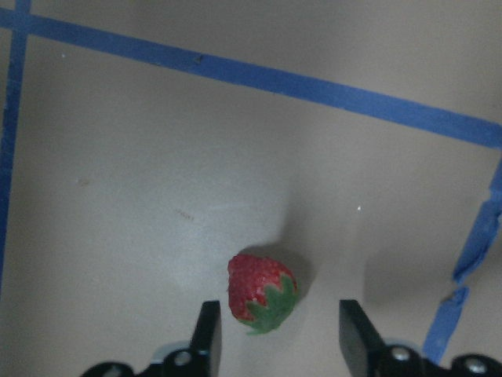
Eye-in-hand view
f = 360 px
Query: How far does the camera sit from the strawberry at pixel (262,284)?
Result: 15.4 centimeters.
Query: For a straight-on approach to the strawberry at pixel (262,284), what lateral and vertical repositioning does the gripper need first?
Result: 0.8 centimeters to the left, then 1.8 centimeters up.
